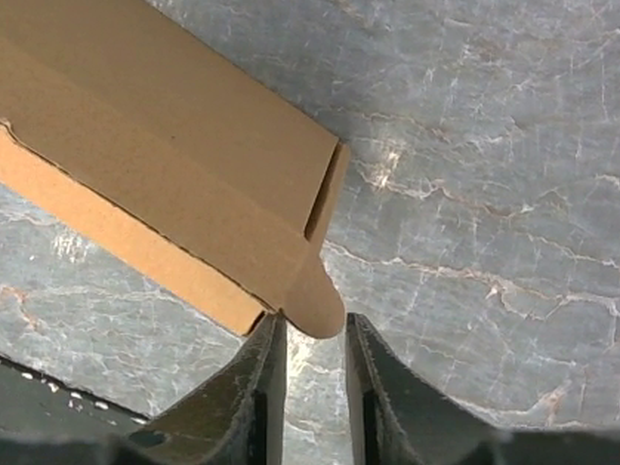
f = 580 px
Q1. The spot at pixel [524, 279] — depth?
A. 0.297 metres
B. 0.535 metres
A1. A. 0.297 metres

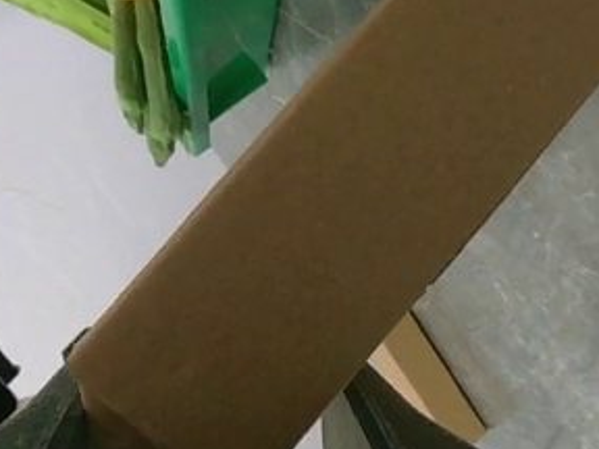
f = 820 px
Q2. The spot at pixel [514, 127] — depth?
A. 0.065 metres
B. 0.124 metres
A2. B. 0.124 metres

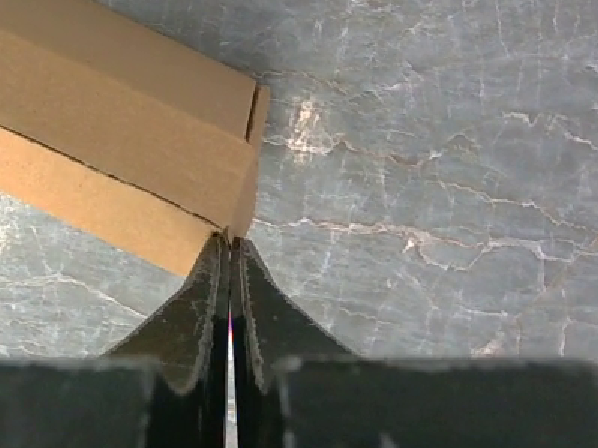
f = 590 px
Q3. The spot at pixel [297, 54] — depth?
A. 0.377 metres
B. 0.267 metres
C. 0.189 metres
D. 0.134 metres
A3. B. 0.267 metres

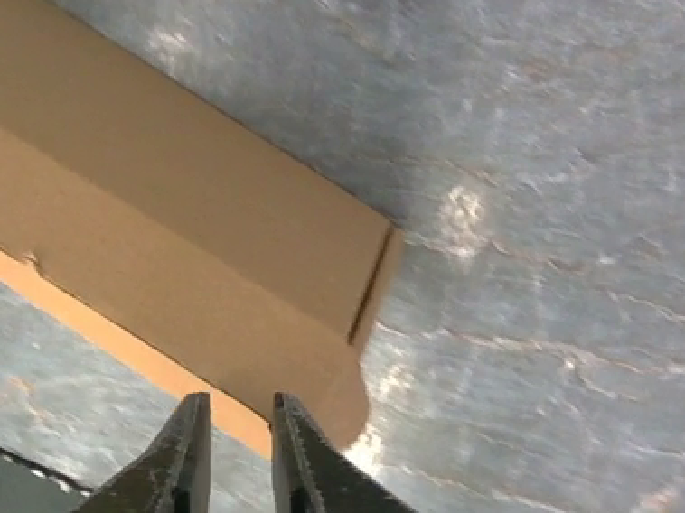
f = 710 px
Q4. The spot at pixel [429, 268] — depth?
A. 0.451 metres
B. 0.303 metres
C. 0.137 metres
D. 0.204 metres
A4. B. 0.303 metres

